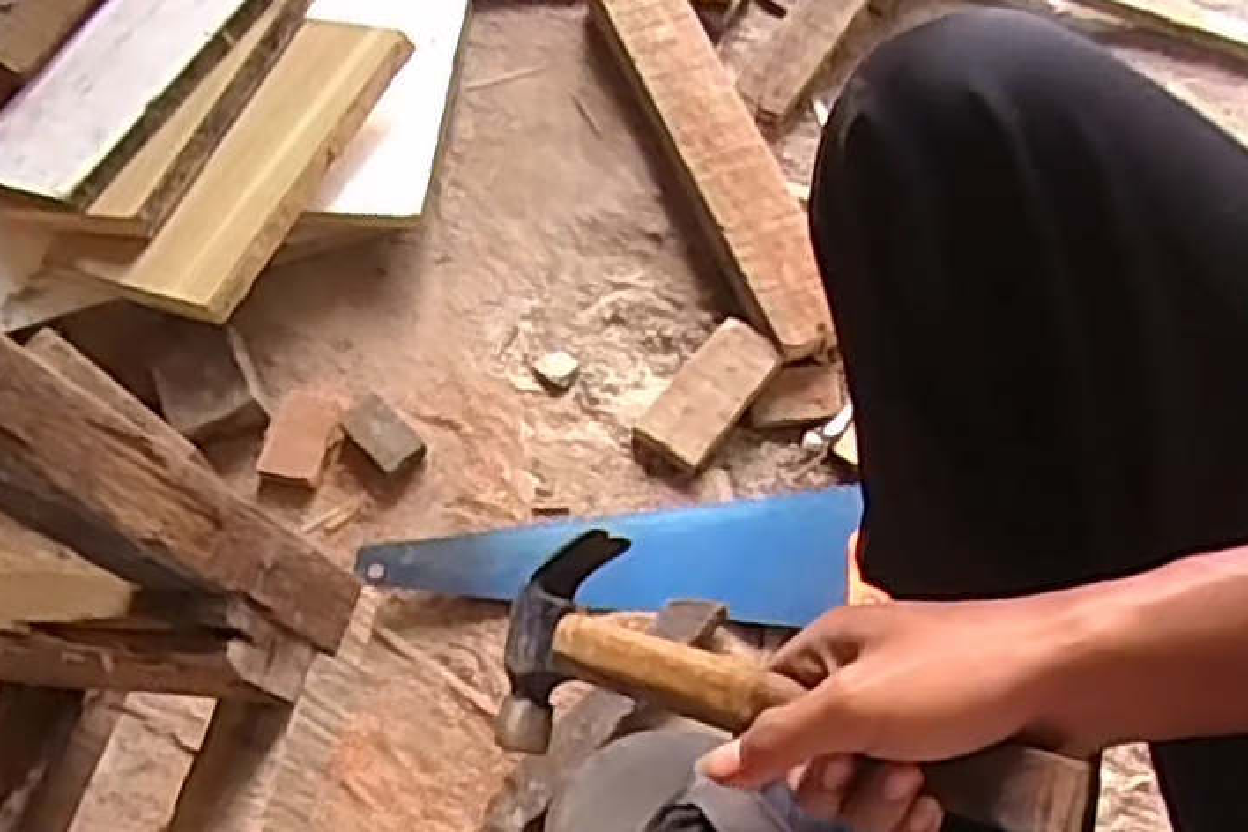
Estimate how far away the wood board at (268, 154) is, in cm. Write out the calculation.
Endpoints: (398, 31), (143, 305)
Physical span ≈ 26.0 cm
Apparent span = √((398 − 143)² + (305 − 31)²) = 374 px
Focal length ≈ 1240 px
Depth = focal length × physical span ÷ apparent span = 1240 × 26.0 ÷ 374 = 86.2 cm
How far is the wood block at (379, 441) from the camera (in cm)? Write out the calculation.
Endpoints: (352, 402), (417, 464)
Physical span ≈ 6.0 cm
Apparent span = √((417 − 352)² + (464 − 402)²) = 90 px
Depth = focal length × physical span ÷ apparent span = 1240 × 6.0 ÷ 90 = 82.7 cm
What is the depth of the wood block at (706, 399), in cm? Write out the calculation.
Endpoints: (760, 334), (649, 468)
Physical span ≈ 11.8 cm
Apparent span = √((760 − 649)² + (468 − 334)²) = 174 px
Depth = focal length × physical span ÷ apparent span = 1240 × 11.8 ÷ 174 = 84.1 cm
